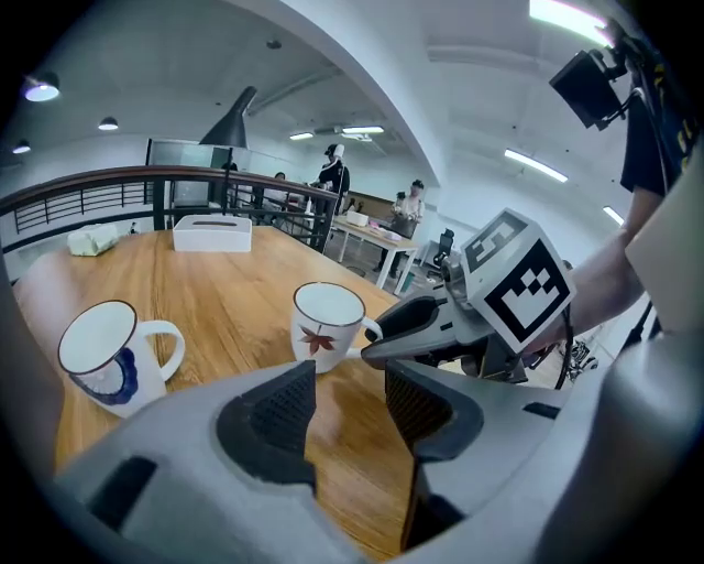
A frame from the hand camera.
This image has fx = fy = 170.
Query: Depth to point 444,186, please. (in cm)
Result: Maybe 340.0 cm.
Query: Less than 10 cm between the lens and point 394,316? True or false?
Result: false
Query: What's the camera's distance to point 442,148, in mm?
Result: 2597 mm, roughly.
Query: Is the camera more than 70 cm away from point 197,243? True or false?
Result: false
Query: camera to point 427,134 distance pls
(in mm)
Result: I'd say 1940 mm.
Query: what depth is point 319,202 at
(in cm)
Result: Its depth is about 137.4 cm.
